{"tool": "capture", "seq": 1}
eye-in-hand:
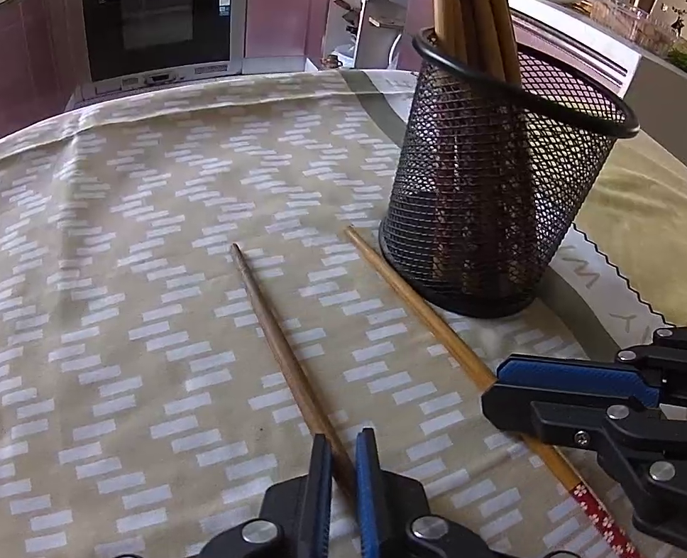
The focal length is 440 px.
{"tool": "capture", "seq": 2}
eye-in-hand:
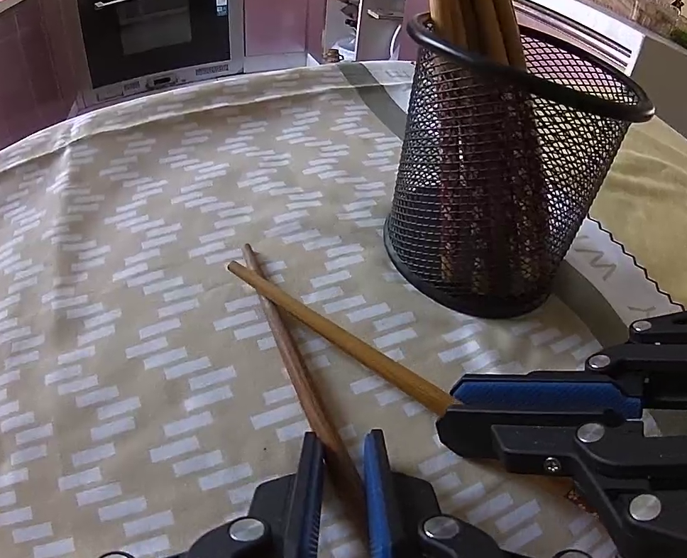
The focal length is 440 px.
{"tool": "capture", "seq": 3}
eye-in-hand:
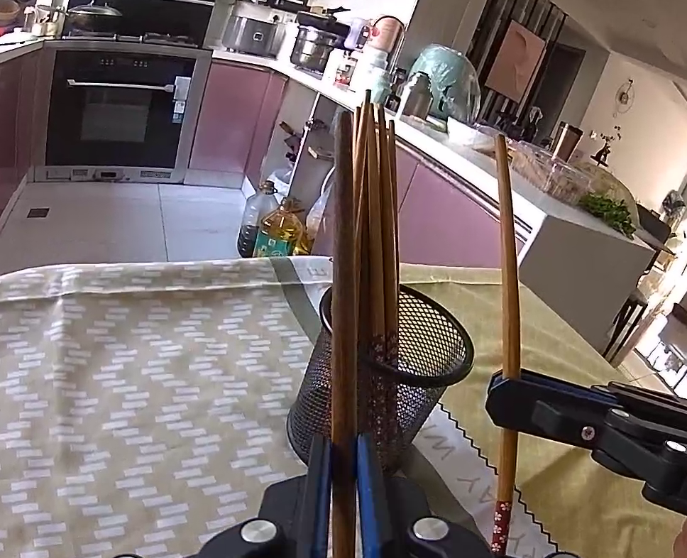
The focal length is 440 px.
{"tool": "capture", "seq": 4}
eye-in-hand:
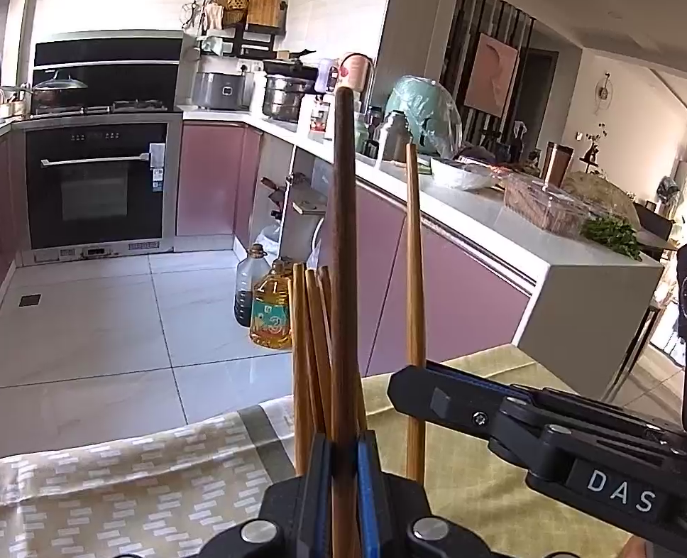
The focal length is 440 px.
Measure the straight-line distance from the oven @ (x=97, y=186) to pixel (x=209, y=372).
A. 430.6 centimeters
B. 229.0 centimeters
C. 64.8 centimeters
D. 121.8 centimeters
D.
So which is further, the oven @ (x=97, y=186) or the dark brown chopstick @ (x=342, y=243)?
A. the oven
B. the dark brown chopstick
A.
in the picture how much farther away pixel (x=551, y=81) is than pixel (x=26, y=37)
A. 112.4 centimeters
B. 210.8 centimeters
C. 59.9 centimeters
B.
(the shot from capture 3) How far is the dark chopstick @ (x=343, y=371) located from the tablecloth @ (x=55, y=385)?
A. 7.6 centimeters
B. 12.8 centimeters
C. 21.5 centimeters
C.
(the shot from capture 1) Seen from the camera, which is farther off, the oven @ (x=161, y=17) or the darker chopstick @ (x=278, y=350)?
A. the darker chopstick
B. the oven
B.
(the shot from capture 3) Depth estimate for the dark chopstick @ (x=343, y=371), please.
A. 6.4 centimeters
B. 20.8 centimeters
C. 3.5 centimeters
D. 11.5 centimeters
D.
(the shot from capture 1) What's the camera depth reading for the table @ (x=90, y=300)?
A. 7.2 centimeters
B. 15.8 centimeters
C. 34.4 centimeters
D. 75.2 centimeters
B.
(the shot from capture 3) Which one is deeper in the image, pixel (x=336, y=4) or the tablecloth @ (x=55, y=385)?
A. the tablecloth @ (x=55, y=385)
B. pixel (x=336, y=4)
B.
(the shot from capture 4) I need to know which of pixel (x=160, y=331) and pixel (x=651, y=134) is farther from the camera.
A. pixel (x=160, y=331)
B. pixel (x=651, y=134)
B.
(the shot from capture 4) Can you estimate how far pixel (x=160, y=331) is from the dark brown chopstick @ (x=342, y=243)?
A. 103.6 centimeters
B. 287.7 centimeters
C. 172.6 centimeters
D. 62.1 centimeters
C.
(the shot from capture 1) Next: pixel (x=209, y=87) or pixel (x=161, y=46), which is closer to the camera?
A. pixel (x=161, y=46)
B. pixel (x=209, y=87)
B.
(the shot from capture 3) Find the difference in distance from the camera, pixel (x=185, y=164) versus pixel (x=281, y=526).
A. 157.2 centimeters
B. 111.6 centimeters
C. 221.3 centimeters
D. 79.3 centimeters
C.
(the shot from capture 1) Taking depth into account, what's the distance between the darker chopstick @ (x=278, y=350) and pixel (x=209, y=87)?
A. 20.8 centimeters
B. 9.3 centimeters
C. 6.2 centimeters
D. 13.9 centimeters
A.
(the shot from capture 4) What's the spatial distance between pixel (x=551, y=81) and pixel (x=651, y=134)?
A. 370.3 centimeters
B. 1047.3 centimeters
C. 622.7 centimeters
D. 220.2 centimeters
D.
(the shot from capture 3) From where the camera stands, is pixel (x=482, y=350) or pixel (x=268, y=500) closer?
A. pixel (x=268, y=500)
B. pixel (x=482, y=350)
A.
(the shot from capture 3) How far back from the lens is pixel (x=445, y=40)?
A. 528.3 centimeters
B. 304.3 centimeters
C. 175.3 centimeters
C.
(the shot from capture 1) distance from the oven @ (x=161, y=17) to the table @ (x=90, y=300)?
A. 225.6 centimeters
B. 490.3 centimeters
A.
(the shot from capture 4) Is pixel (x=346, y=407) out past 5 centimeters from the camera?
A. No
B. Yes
B.
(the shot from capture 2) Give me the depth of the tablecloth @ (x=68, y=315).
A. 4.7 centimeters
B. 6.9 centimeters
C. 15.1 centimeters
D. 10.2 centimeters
C.
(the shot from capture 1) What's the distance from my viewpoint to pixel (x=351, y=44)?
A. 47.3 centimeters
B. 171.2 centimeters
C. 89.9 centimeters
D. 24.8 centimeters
B.
